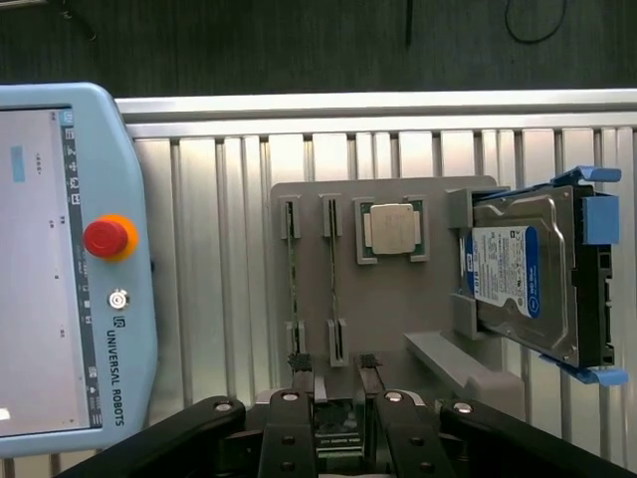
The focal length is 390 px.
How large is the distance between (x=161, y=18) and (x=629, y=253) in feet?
4.322

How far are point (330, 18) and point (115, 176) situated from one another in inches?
44.88

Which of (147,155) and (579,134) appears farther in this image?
(579,134)

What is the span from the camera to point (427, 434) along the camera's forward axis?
0.086 metres

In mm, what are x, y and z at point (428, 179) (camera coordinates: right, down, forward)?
(101, -58, 359)

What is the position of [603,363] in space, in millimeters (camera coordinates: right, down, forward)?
(158, 67, 214)

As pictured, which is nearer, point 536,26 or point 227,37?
point 227,37

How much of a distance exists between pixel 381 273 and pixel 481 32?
4.084ft

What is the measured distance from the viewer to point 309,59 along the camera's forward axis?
1211 millimetres

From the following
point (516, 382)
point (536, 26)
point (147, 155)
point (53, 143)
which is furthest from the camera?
point (536, 26)

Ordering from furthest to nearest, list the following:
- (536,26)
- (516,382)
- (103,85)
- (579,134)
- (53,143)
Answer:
(536,26) → (103,85) → (579,134) → (53,143) → (516,382)

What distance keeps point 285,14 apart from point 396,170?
1074 mm

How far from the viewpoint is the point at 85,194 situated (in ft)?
1.006

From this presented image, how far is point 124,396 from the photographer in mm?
316

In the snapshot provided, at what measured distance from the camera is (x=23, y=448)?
31.2cm

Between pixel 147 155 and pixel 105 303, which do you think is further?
pixel 147 155

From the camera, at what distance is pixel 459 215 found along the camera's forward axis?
13.24 inches

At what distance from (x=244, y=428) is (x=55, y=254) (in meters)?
0.289

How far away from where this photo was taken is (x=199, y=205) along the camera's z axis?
35.2 cm

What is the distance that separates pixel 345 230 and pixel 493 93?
19.3 centimetres

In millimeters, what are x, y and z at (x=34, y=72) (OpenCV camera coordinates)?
(-848, -513, 1160)

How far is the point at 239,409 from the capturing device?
0.098m

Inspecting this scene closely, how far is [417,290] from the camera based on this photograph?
358 millimetres
